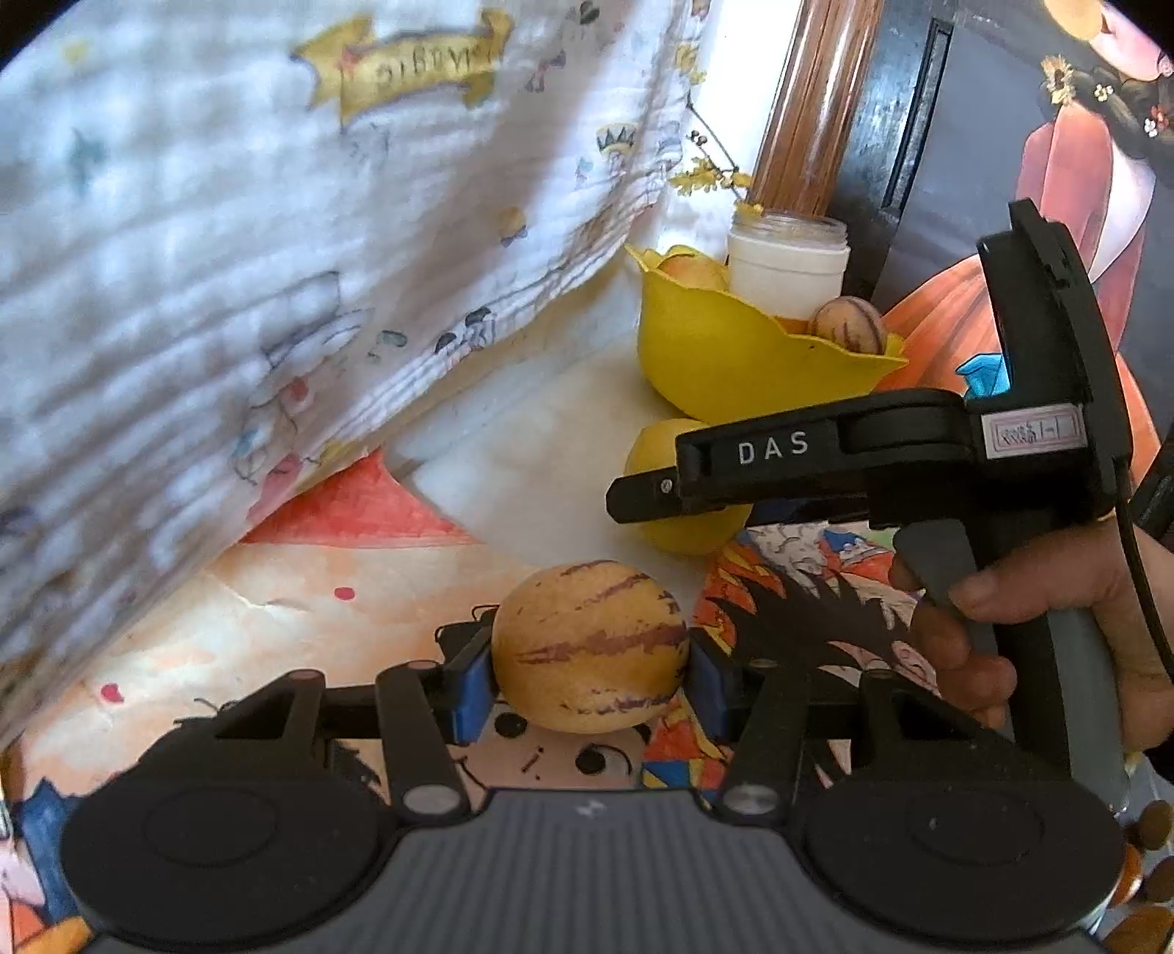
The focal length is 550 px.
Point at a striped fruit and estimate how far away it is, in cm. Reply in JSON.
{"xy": [588, 641], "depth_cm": 11.6}
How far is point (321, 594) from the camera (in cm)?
17.4
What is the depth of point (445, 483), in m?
0.248
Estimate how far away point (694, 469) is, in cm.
15.5
